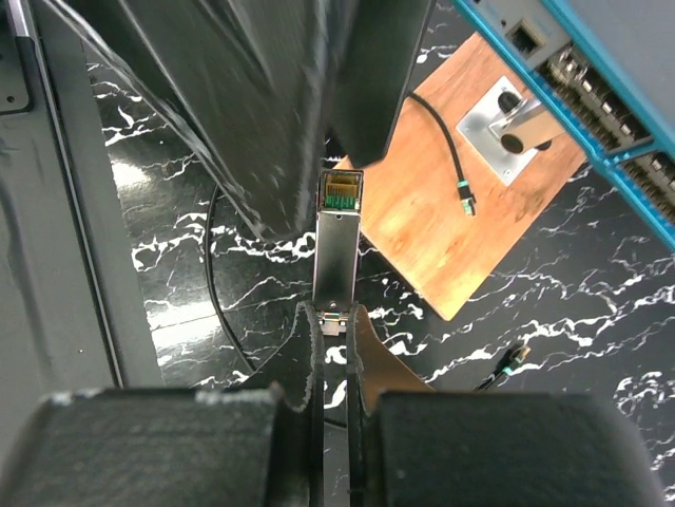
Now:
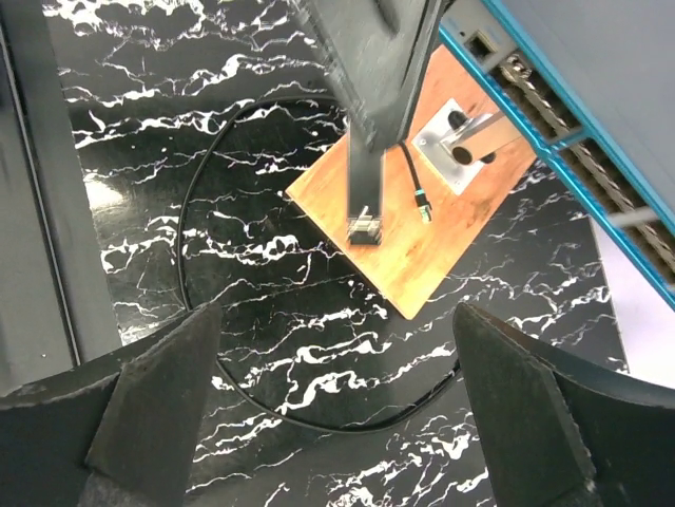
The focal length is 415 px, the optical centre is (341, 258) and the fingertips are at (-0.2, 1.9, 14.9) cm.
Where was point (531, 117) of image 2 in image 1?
[587, 122]
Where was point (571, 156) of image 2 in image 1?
[636, 169]
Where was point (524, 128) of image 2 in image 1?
[579, 134]
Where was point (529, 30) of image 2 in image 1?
[590, 20]
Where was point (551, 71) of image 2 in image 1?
[613, 69]
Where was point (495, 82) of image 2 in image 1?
[543, 81]
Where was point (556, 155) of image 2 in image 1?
[617, 167]
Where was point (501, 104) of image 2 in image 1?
[550, 105]
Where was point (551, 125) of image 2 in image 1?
[612, 132]
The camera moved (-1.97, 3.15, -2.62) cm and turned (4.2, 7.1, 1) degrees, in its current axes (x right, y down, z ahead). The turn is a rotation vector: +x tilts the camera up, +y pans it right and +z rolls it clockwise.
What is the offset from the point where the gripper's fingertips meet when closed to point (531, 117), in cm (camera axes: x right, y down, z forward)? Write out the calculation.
Same point in image 1: (587, 122)
Lens distortion: small
With the camera's turn undone = (587, 122) rotated by (-4.2, -7.1, -1) degrees = (516, 159)
Parallax in y = 159 - 117 = 42 px
Pixels from centre = 159 - 258 = -99 px
Depth = (focal length · move down - pixels from centre · move ahead) / parallax = (415 · 3.15 - (-99) · (-2.62)) / 42 = (1307.25 - 259.38) / 42 = 1047.87 / 42 = 24.9 cm
Right of the camera = (x - centre x) · depth / focal length = (531 - 341) · 24.9 / 415 = 11.4 cm
Down from the camera = (y - centre y) · depth / focal length = (117 - 258) · 24.9 / 415 = -8.5 cm
From the fingertips = (right, down, depth) - fingertips = (11.4, -8.5, 24.9) - (-0.2, 1.9, 14.9) = (11.6, -10.4, 10.0) cm
Would the fingertips close on that exact spot? no
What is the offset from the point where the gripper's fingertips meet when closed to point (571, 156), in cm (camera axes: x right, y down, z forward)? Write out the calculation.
Same point in image 1: (636, 169)
Lens distortion: small
With the camera's turn undone = (636, 169) rotated by (-4.2, -7.1, -1) degrees = (560, 201)
Parallax in y = 201 - 156 = 45 px
Pixels from centre = 201 - 258 = -57 px
Depth = (focal length · move down - pixels from centre · move ahead) / parallax = (415 · 3.15 - (-57) · (-2.62)) / 45 = (1307.25 - 149.34) / 45 = 1157.91 / 45 = 25.7 cm
Right of the camera ≈ 14.4 cm
Down from the camera ≈ -6.4 cm
From the fingertips = (right, down, depth) - fingertips = (14.4, -6.4, 25.7) - (-0.2, 1.9, 14.9) = (14.6, -8.3, 10.8) cm
Would the fingertips close on that exact spot? no
